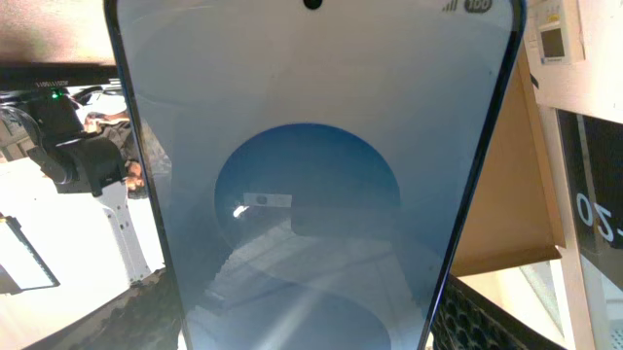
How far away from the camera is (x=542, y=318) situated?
1.19 meters

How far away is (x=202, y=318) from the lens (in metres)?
0.09

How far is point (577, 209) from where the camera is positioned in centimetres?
83.3

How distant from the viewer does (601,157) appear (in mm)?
711

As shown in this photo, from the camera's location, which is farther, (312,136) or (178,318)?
(178,318)

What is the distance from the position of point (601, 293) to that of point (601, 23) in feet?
2.36

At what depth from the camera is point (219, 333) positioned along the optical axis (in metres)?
0.09

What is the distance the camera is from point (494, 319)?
0.07m

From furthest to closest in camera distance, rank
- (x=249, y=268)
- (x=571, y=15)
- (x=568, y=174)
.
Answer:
(x=568, y=174) → (x=571, y=15) → (x=249, y=268)

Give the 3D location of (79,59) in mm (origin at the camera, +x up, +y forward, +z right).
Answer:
(159, 429, -319)

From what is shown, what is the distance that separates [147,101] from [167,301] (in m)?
0.05

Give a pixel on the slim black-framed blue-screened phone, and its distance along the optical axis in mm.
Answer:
(311,194), 73 mm

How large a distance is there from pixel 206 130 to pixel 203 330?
6.2 centimetres

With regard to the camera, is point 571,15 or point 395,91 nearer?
point 395,91

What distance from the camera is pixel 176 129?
0.07 meters

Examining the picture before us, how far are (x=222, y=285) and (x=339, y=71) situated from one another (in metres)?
0.06

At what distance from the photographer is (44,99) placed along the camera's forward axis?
41.4 centimetres

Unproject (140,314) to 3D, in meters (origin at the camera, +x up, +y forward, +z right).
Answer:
(-0.031, 0.070, -0.038)
